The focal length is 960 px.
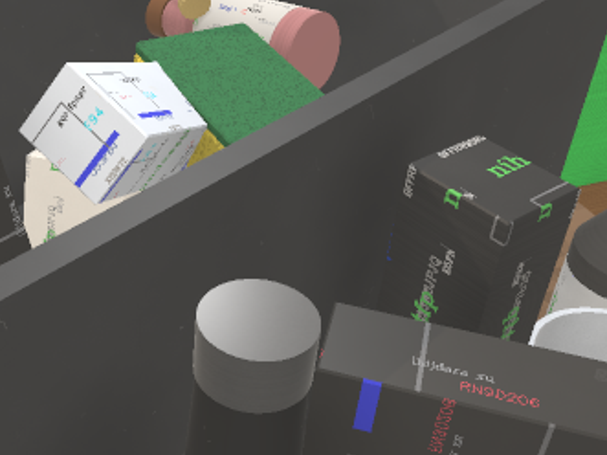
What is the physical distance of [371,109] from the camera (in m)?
0.360

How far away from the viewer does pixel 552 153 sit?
1.801 ft

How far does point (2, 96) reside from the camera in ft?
1.934

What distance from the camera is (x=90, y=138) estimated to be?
388 millimetres

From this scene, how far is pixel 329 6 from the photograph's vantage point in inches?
24.13

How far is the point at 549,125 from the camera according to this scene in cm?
52.4

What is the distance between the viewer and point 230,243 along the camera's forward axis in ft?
1.059
